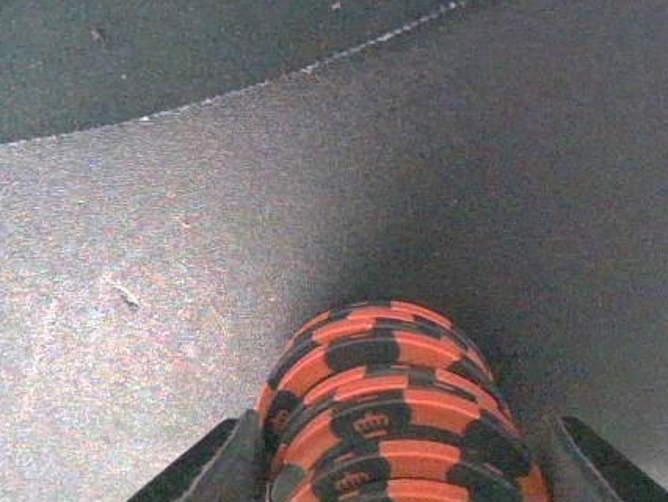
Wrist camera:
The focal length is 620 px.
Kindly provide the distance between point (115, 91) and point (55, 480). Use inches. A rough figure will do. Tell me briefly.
Point (115, 91) and point (55, 480) are 3 inches apart.
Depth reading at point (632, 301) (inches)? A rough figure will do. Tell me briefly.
Measured from the camera, point (632, 301) is 4 inches away.
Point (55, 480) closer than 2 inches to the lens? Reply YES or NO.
NO
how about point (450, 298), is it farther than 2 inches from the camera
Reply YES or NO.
YES
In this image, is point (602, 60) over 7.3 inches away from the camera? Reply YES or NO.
NO
